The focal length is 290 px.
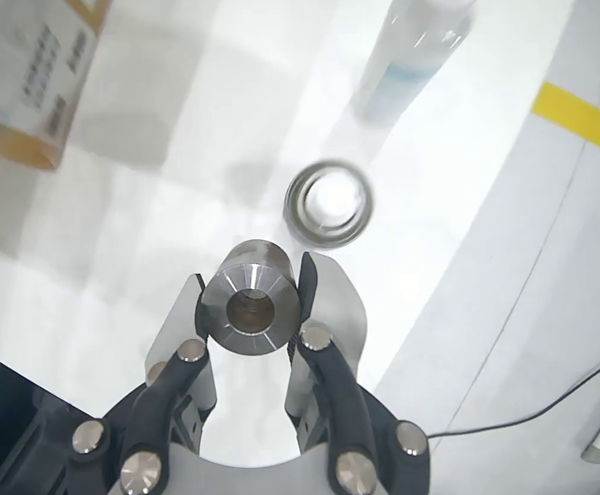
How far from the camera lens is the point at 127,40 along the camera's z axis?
8.81 inches

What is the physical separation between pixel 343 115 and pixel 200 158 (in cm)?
11.9

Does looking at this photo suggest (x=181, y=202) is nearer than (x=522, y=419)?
Yes

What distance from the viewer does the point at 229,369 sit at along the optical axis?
0.786 feet

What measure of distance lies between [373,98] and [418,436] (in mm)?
190

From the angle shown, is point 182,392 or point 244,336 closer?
point 182,392

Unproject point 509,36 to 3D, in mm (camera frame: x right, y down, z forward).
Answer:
(162, -162, 233)

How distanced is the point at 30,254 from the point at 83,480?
0.276 m

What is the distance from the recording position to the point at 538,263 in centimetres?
84.1

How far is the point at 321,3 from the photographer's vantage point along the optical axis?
22.7 centimetres

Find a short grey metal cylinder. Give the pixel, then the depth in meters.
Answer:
[250, 307], 0.102 meters

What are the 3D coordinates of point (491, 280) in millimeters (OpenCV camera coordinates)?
(516, 94, 837)

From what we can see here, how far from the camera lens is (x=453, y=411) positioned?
2.749 feet

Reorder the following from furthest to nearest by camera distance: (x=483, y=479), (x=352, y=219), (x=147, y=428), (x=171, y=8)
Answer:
(x=483, y=479) > (x=171, y=8) > (x=352, y=219) > (x=147, y=428)

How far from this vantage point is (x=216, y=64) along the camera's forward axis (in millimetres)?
227

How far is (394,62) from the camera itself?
6.00 inches

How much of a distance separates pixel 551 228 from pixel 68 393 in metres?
1.101

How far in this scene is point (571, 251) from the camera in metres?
0.844
